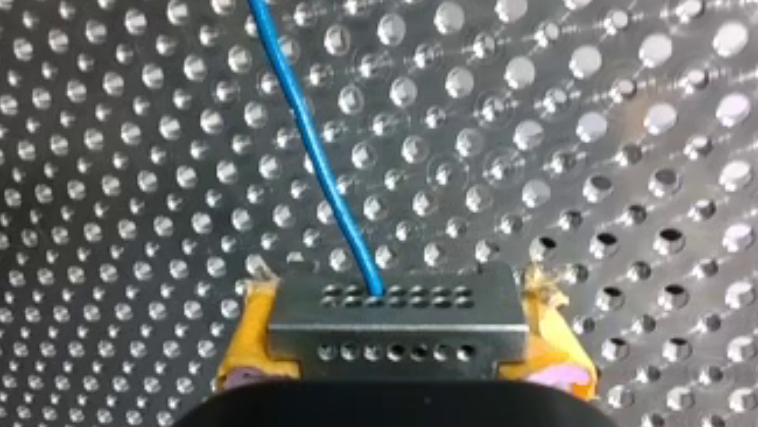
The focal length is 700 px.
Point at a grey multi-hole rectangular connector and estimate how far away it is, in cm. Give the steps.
Location: (441, 330)
Opposite edges: (269, 333), (522, 319)
Span in pixels = √((522 - 269)² + (333 - 319)²) = 253 px
Actual span ≈ 4.3 cm
Depth = focal length · actual span / span in pixels = 700 · 4.3 / 253 = 11.9 cm
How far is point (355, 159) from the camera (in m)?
0.254
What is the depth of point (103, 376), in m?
0.358
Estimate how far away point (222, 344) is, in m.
0.317
